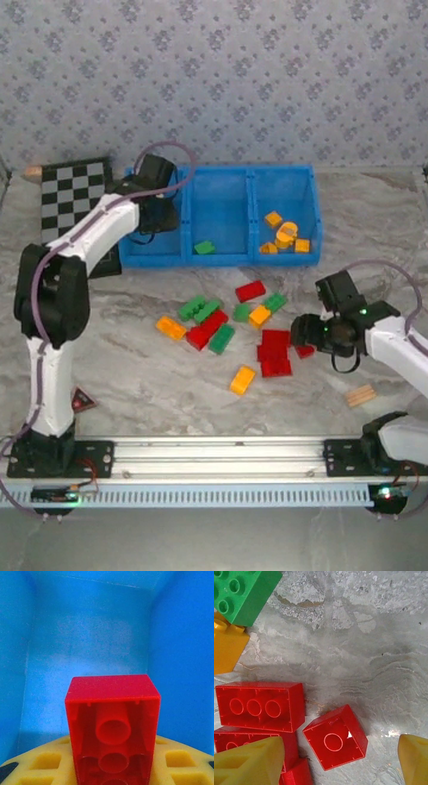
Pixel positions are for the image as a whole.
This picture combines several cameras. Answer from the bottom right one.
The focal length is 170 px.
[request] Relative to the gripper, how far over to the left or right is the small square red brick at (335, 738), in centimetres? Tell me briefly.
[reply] 0.4 cm left, approximately.
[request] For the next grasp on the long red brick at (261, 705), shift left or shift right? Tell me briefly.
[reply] Left, no doubt.
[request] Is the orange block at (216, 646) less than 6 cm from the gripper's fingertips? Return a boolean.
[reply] False
